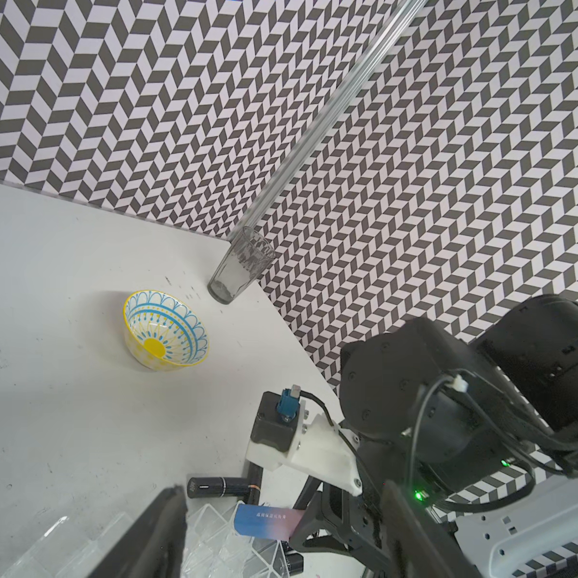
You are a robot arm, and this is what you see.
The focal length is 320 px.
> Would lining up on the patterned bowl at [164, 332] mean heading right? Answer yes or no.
no
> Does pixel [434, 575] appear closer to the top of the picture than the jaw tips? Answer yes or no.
no
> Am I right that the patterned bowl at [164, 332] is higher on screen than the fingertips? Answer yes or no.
yes
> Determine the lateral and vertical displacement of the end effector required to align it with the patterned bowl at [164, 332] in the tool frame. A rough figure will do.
left by 16 cm, down by 15 cm
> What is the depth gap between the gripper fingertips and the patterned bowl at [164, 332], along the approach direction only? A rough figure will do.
roughly 35 cm
